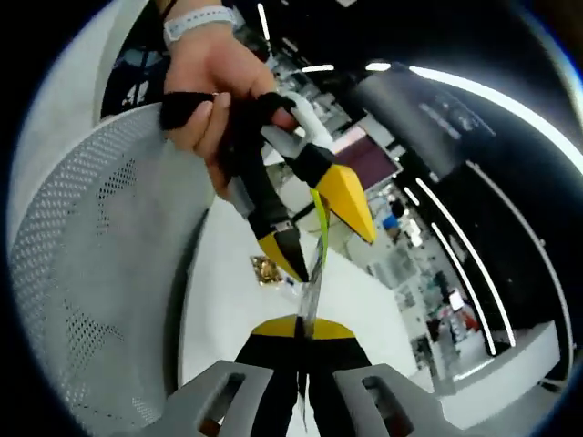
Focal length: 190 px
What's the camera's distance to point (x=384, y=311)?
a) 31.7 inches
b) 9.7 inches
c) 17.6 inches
a) 31.7 inches
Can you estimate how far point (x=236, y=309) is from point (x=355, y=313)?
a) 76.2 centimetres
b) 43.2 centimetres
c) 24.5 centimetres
b) 43.2 centimetres
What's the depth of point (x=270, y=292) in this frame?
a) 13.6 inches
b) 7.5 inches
a) 13.6 inches
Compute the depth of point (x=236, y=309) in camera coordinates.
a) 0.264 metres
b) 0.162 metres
a) 0.264 metres
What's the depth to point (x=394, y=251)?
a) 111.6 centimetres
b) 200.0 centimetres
b) 200.0 centimetres
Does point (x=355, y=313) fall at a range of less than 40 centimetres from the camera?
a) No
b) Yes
a) No
